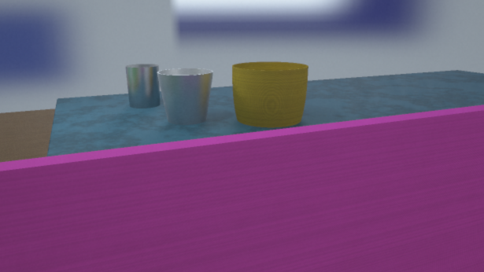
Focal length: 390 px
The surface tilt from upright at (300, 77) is 1°.
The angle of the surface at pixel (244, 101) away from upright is 5°.
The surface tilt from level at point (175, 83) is 82°.
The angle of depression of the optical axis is 17°.
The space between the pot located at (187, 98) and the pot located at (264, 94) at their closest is 5 cm.
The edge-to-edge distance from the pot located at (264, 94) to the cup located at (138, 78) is 26 cm.
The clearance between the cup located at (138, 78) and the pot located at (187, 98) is 12 cm.
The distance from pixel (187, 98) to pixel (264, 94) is 18 cm.
